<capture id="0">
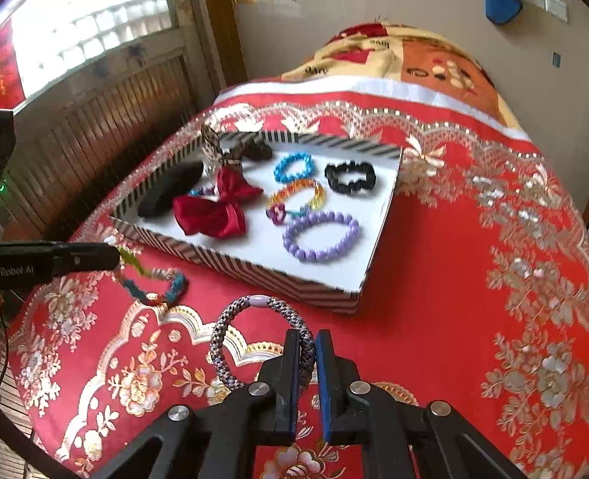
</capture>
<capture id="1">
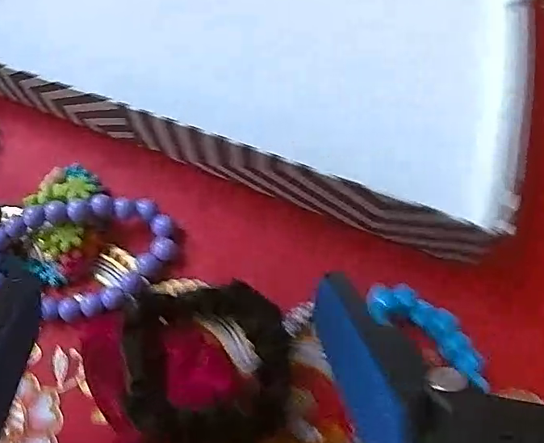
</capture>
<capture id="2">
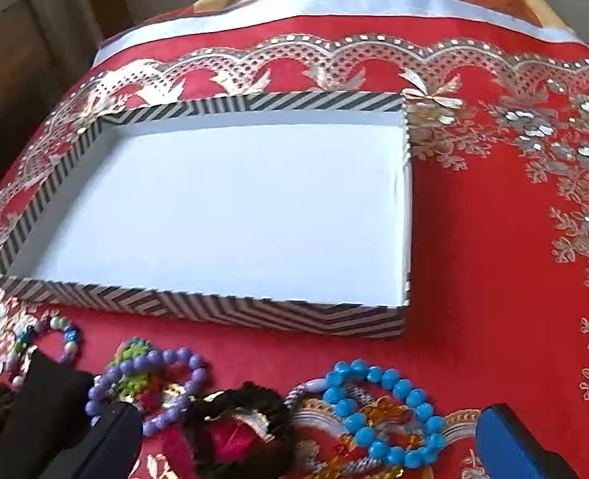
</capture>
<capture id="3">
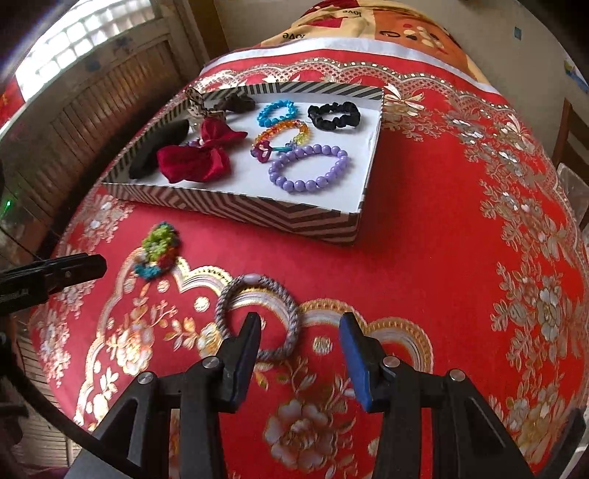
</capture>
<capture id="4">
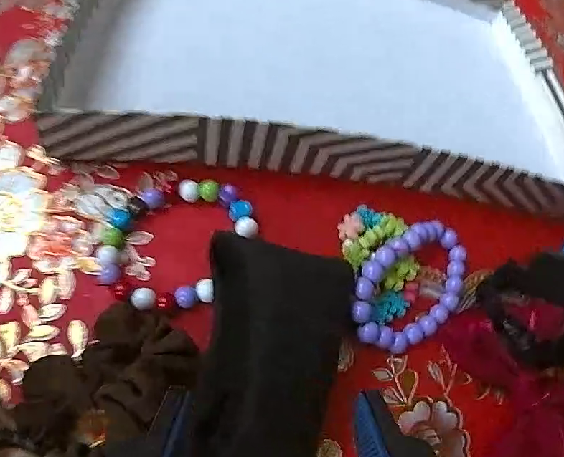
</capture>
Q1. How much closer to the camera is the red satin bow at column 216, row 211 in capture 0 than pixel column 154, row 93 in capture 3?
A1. 7 inches

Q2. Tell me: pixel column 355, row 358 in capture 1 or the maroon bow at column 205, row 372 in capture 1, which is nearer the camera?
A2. Pixel column 355, row 358 in capture 1

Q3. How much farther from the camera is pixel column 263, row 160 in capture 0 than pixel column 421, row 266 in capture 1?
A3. 7 inches

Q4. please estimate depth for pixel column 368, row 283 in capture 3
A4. 6 inches

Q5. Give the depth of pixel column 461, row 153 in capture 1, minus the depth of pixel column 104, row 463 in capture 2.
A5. 5 inches

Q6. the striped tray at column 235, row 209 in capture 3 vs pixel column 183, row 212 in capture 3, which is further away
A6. Pixel column 183, row 212 in capture 3

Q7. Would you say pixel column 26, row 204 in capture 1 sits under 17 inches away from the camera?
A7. Yes

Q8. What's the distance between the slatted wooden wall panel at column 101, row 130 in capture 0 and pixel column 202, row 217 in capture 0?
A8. 19 inches

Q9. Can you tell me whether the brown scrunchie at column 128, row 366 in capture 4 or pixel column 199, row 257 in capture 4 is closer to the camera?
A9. The brown scrunchie at column 128, row 366 in capture 4

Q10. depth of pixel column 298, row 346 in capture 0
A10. 4 inches

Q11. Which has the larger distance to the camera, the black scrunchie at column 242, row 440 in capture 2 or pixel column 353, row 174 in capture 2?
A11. Pixel column 353, row 174 in capture 2

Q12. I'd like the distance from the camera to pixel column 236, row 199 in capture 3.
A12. 6 inches

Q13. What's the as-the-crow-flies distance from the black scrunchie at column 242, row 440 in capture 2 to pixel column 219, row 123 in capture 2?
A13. 12 inches

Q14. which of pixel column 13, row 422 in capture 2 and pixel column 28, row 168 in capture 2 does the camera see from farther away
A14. Pixel column 28, row 168 in capture 2

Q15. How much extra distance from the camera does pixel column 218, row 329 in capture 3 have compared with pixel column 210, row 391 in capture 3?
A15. 3 inches

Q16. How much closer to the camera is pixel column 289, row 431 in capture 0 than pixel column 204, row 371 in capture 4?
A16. 3 inches

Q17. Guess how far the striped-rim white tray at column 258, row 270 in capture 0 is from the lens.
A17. 8 inches

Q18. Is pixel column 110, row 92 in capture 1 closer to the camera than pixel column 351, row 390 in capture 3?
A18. No

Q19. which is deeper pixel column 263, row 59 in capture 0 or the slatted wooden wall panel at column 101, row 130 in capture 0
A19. Pixel column 263, row 59 in capture 0

